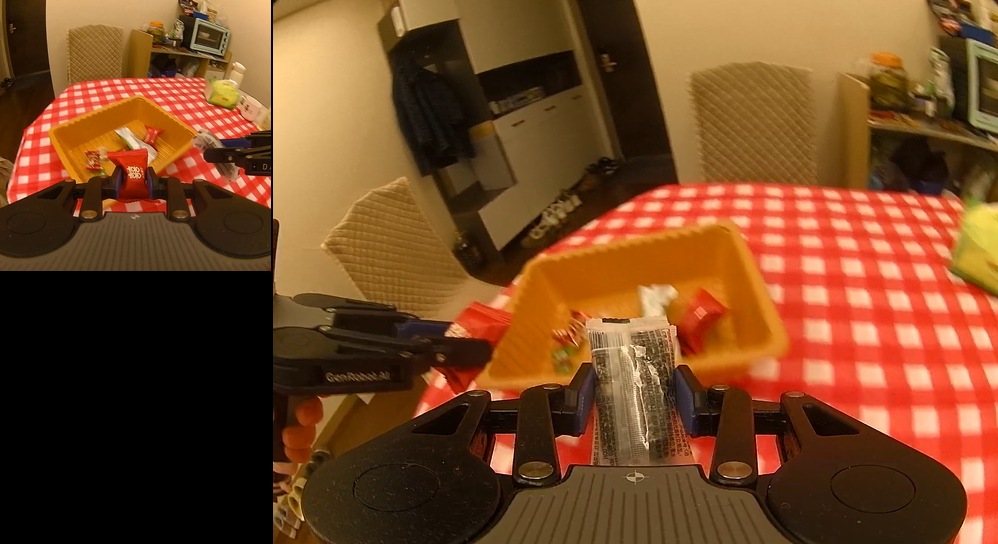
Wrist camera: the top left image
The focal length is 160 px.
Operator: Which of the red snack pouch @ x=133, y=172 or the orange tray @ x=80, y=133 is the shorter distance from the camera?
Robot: The red snack pouch.
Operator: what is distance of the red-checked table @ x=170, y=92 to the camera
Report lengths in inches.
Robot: ~24.3 in.
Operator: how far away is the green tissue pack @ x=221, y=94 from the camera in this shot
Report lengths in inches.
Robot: ~21.5 in.
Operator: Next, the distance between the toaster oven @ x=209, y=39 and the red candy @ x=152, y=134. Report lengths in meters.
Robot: ~1.323 m.
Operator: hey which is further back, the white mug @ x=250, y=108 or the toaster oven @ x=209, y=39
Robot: The toaster oven.
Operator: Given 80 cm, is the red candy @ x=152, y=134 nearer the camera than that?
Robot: Yes.
